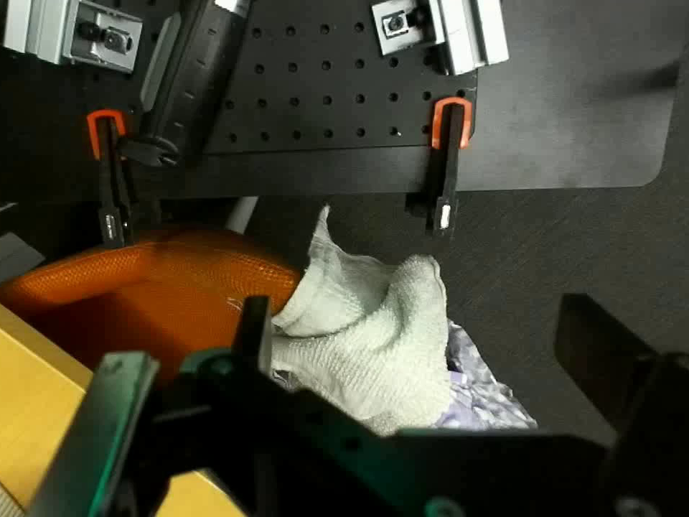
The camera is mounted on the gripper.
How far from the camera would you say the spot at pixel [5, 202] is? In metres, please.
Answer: Around 0.435m.
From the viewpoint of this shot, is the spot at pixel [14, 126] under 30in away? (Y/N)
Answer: Y
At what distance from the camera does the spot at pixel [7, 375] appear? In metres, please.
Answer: I'd estimate 0.496m.
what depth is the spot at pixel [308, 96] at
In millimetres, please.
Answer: About 401mm from the camera.
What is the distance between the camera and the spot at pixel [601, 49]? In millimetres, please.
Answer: It's roughly 404mm from the lens.
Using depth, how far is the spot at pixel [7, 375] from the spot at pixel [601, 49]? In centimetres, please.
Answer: approx 59.0cm
